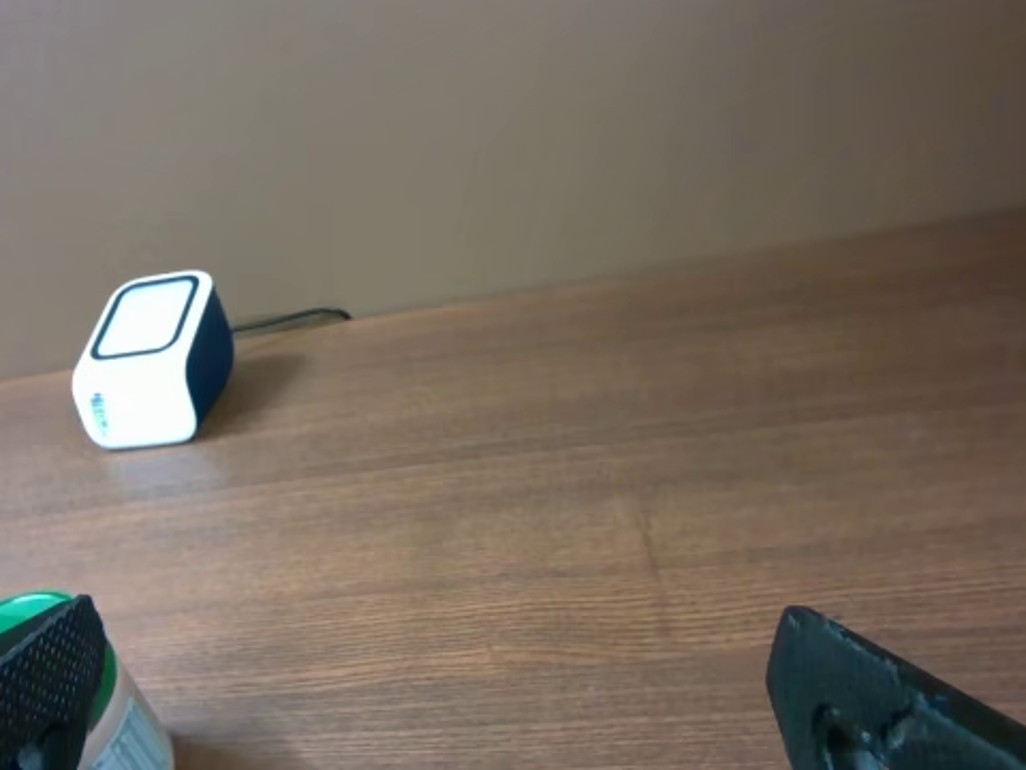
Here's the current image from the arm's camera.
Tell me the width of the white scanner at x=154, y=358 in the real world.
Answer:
10.8 cm
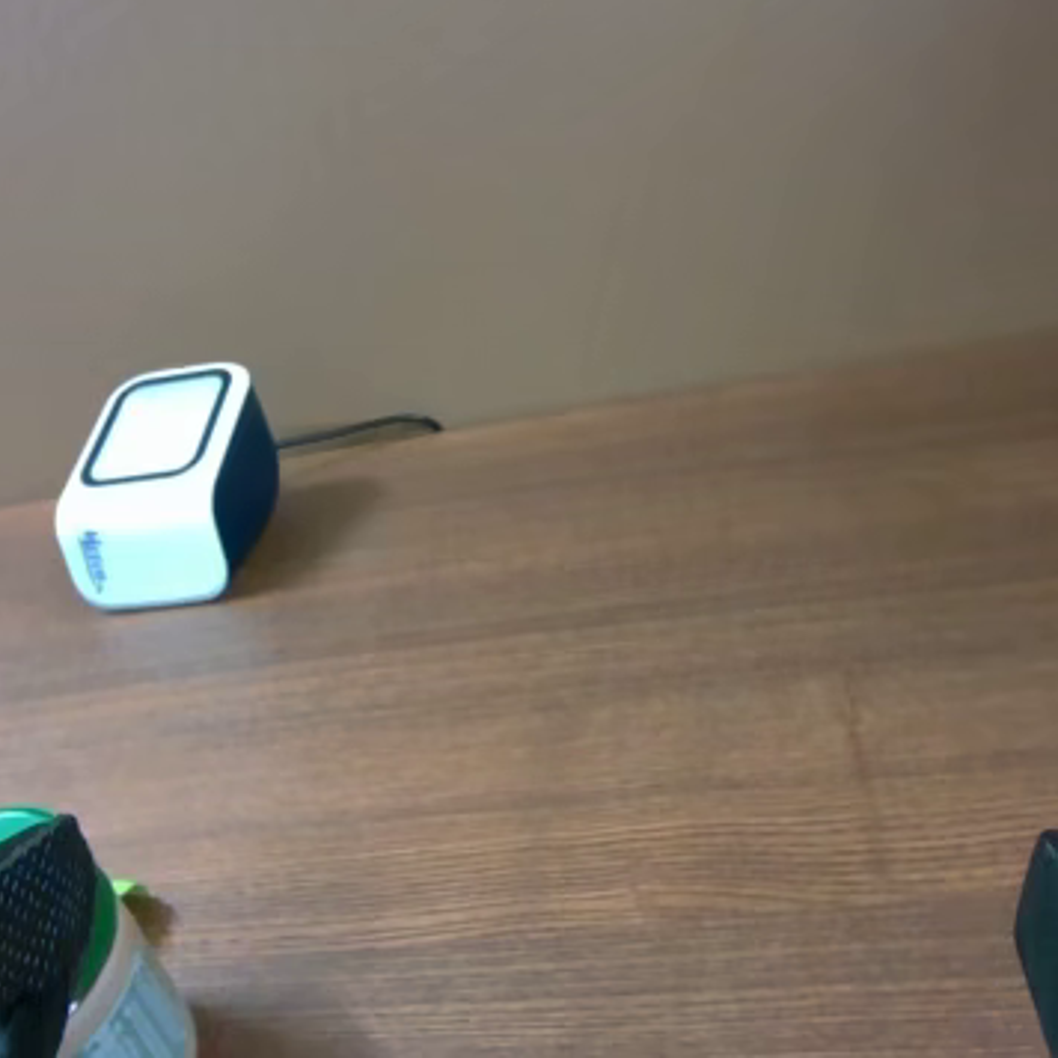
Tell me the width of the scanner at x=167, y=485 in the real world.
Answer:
11.4 cm
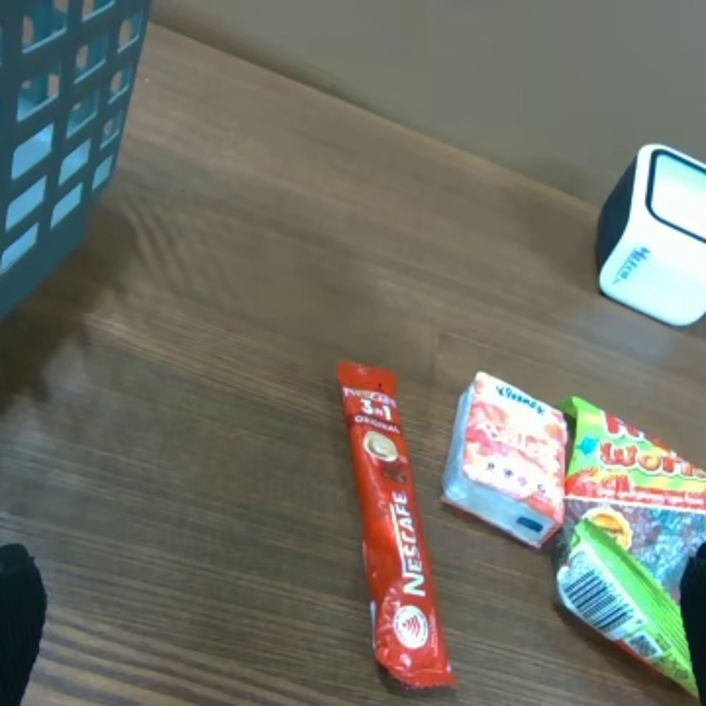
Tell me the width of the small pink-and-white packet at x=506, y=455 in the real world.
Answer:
5.7 cm
